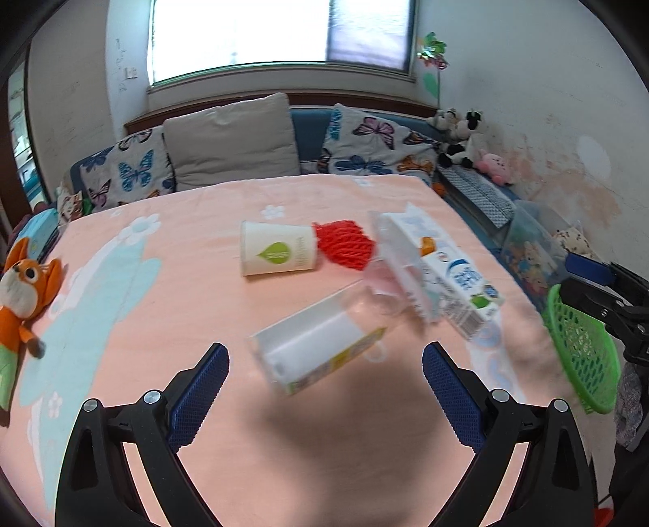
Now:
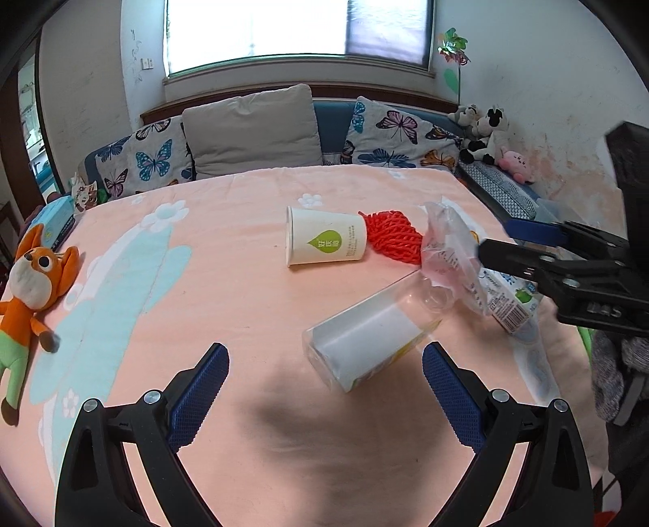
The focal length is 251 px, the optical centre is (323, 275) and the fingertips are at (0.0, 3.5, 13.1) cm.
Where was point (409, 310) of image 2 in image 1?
[358, 317]
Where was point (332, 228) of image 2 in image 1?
[281, 240]
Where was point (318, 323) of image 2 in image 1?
[258, 330]
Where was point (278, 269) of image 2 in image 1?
[236, 279]
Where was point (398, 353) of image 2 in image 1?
[336, 360]
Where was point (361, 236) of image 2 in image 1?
[310, 247]
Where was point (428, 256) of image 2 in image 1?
[369, 265]
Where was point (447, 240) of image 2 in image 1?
[381, 249]
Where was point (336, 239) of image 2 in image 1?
[284, 250]
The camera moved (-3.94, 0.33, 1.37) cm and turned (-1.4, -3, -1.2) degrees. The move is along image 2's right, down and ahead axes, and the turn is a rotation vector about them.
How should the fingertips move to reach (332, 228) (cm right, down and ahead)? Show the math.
Match in image 1: (281, 240)
Lens distortion: small
Corrected for the turn = (281, 240) rotated by (1.4, 3, 1.2) degrees = (295, 233)
Parallax in x = 295 - 332 = -37 px
Pixels from centre = 295 - 323 = -28 px
Depth = (focal length * move right - pixels from centre * move ahead) / parallax = (251 * (-3.94) - (-28) * 1.37) / (-37) = (-988.94 - (-38.36)) / (-37) = -950.58 / (-37) = 25.7 cm
Right of the camera ≈ 1.0 cm
Down from the camera ≈ -5.0 cm
From the fingertips = (right, down, depth) - fingertips = (1.0, -5.0, 25.7) - (0.0, 3.5, 13.1) = (1.0, -8.5, 12.6) cm
Is that point where the fingertips would close? no
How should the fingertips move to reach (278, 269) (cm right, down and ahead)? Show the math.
Match in image 1: (236, 279)
Lens distortion: too large to triangulate
Estimated depth ≈ 28.6 cm
Right of the camera ≈ -5.3 cm
Down from the camera ≈ -0.8 cm
From the fingertips = (right, down, depth) - fingertips = (-5.3, -0.8, 28.6) - (0.0, 3.5, 13.1) = (-5.3, -4.3, 15.5) cm
Is that point where the fingertips would close? no
